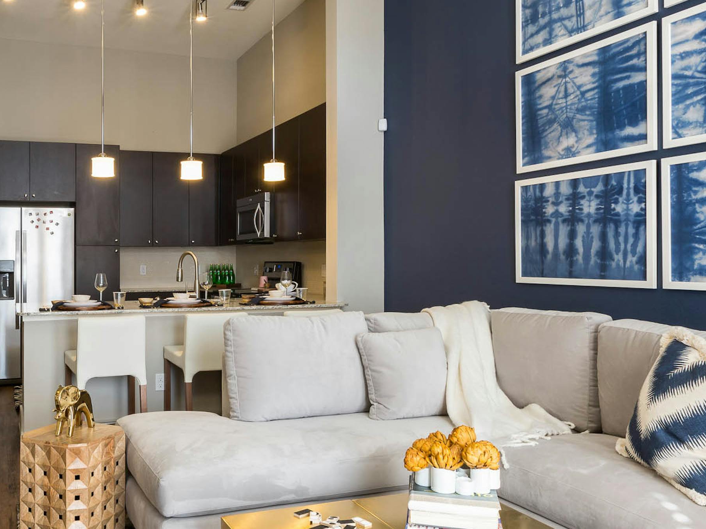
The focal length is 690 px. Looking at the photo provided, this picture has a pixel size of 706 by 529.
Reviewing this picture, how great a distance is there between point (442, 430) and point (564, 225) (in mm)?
1309

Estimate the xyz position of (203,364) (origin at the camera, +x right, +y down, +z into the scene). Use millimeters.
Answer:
(-782, 523, 3530)

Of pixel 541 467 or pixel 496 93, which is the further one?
pixel 496 93

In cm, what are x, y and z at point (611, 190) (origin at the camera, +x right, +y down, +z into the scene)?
(110, -33, 332)

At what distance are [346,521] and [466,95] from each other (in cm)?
291

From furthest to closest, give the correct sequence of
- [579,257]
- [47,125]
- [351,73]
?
[47,125] > [351,73] > [579,257]

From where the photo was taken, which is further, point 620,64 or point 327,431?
point 620,64

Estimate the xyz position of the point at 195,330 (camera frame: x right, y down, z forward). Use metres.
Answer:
(-0.81, 0.34, 3.47)

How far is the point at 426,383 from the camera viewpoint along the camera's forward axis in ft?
9.56

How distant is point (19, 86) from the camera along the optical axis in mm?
5761

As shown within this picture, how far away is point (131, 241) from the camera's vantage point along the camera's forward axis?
6058mm

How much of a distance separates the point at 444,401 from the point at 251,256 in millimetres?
3931

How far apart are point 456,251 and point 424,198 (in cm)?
43

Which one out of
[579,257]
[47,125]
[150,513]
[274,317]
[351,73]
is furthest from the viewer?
[47,125]

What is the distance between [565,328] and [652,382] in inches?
22.2

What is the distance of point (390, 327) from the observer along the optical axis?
122 inches

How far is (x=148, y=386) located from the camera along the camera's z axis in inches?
151

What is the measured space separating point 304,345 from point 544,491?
1.06 meters

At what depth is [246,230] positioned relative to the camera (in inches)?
229

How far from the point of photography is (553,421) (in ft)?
9.16

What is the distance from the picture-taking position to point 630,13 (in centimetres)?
322

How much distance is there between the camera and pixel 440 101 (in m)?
4.26

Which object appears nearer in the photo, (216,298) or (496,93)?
(496,93)
